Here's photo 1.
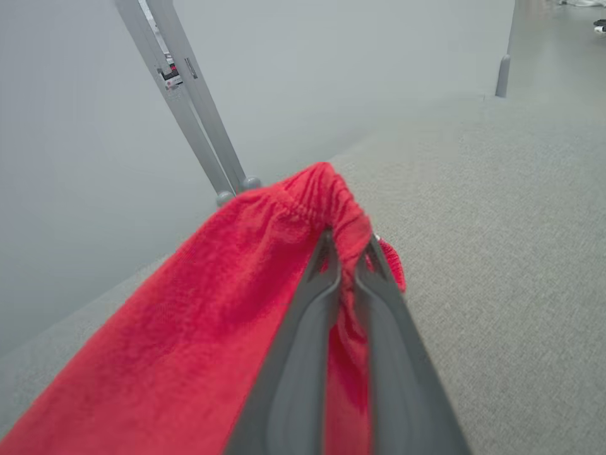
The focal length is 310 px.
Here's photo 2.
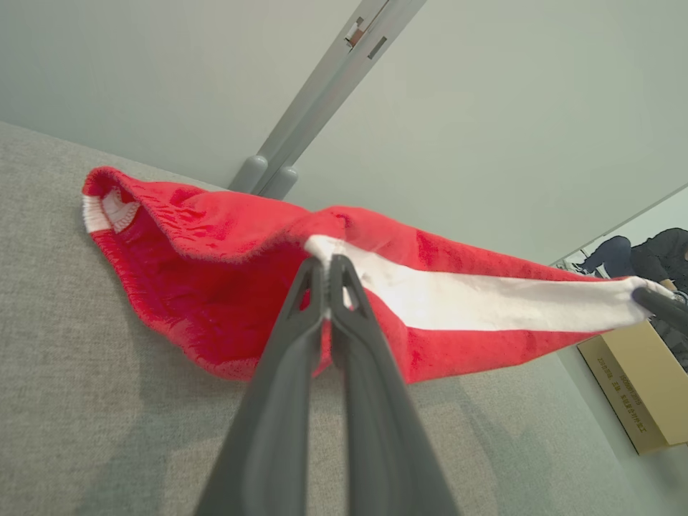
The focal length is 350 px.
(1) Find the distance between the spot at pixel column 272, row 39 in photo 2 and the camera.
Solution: Close to 447 mm.
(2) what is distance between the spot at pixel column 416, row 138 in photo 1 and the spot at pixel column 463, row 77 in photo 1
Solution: 746 mm or so.
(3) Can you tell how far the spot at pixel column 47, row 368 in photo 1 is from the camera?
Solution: Roughly 316 mm from the viewpoint.
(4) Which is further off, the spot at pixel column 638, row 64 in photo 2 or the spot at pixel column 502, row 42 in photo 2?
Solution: The spot at pixel column 638, row 64 in photo 2 is more distant.
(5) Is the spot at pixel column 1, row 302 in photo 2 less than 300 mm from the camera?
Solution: yes
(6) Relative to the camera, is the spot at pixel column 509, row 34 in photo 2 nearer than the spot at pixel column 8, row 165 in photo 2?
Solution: no
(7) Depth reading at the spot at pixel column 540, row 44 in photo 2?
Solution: It's about 577 mm away.
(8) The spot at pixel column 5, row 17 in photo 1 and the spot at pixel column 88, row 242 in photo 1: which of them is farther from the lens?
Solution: My answer is the spot at pixel column 88, row 242 in photo 1.
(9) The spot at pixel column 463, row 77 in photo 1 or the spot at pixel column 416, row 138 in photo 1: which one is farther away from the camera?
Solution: Probably the spot at pixel column 463, row 77 in photo 1.
